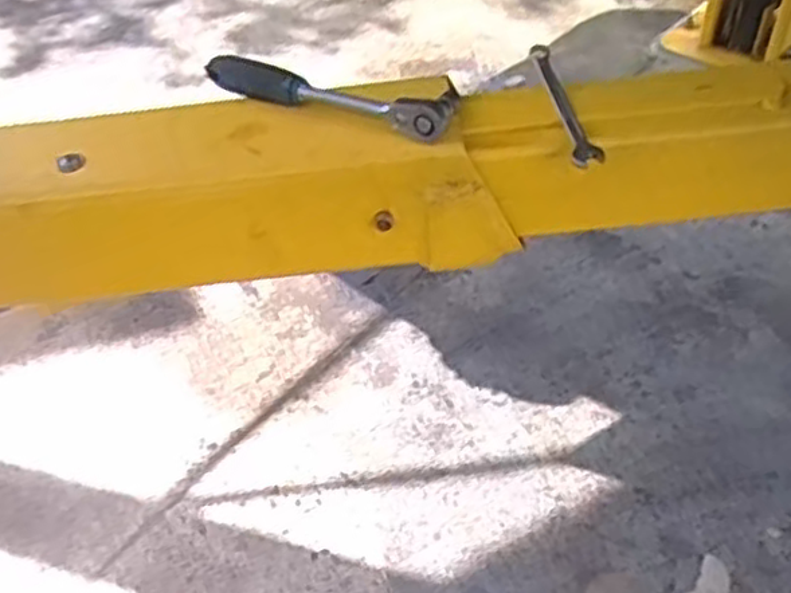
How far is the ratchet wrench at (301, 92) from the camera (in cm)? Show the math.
Edges: (211, 80), (454, 114)
Actual size across the line of sight ~ 17.2 cm
Size in the image = sqrt((454 - 211)**2 + (114 - 80)**2) = 245 px
Focal length ~ 840 px
Depth = focal length * actual size / size in the image = 840 * 17.2 / 245 = 59.0 cm
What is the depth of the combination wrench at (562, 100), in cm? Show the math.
Edges: (533, 46), (591, 162)
Actual size across the line of sight ~ 9.1 cm
Size in the image = sqrt((591 - 533)**2 + (162 - 46)**2) = 130 px
Depth = focal length * actual size / size in the image = 840 * 9.1 / 130 = 58.8 cm
